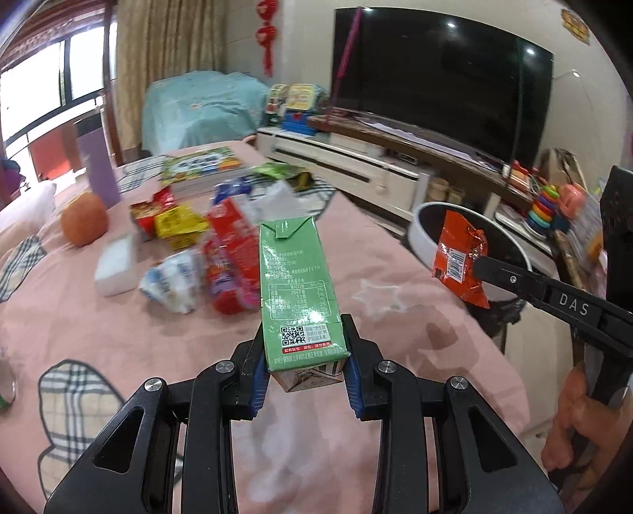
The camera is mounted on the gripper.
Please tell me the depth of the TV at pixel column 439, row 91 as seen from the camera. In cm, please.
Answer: 84.9 cm
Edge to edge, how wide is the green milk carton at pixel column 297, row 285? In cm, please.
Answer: 3.2 cm
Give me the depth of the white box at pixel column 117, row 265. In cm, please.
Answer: 21.3 cm
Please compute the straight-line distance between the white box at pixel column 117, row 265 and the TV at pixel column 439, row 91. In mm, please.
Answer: 1367 mm
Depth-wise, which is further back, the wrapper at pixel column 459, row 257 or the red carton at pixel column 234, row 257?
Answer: The red carton
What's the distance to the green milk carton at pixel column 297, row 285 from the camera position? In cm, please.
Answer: 10.7 cm
